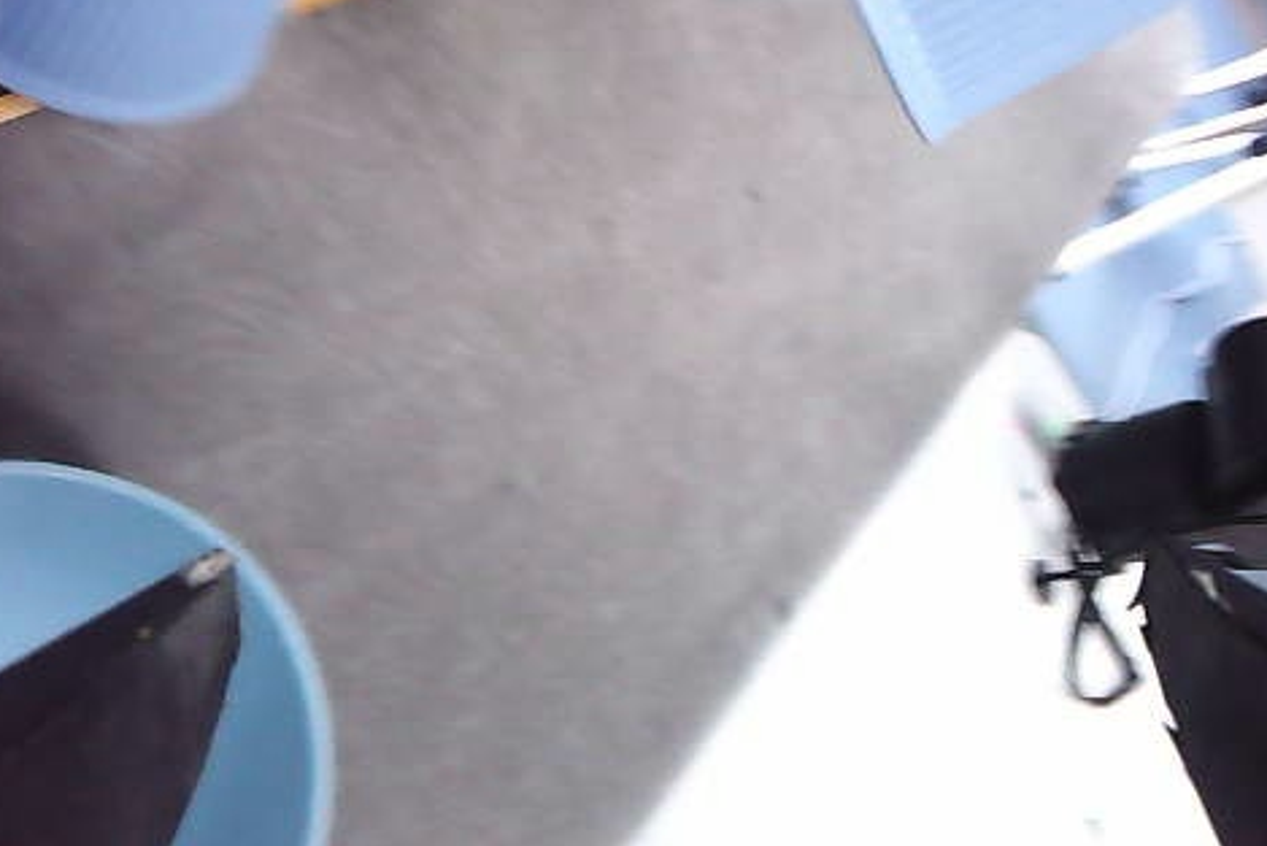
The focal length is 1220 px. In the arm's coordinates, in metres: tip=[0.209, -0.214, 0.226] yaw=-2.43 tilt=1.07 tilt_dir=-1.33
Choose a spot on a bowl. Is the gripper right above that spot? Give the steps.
Bowl: at (279, 747)
Spot straight below the gripper: (64, 830)
Offset right in the image ≈ 0.024 m
Offset up in the image ≈ 0.012 m
Image right, in the arm's axes = (cos(yaw), sin(yaw)) = (cos(-2.43), sin(-2.43)) = (-0.757, -0.653)
Image up, in the arm's axes = (-sin(yaw), cos(yaw)) = (0.653, -0.757)
Move = offset right · image right + offset up · image up = 0.024 · (-0.757, -0.653) + 0.012 · (0.653, -0.757) = (-0.010, -0.025) m
Goal = tip + move = (0.209, -0.214) + (-0.010, -0.025) = (0.199, -0.239) m
Length of the move = √((-0.010)² + (-0.025)²) = 0.027 m
Lined up (within 0.02 m)? 0.027 ≥ 0.02, so no
